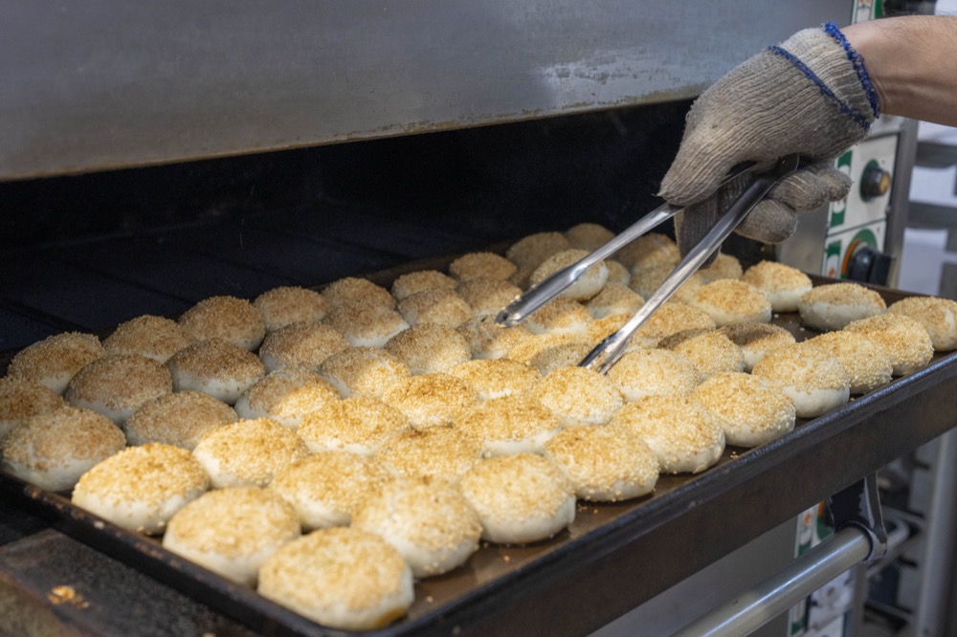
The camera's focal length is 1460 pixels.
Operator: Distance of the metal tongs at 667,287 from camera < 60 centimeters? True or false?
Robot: false
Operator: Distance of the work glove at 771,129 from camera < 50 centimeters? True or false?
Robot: false
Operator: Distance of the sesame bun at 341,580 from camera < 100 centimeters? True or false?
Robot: true
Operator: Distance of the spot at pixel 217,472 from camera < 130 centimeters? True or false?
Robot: true
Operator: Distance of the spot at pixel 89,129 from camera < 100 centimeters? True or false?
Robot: true
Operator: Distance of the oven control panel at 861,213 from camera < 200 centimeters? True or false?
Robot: true
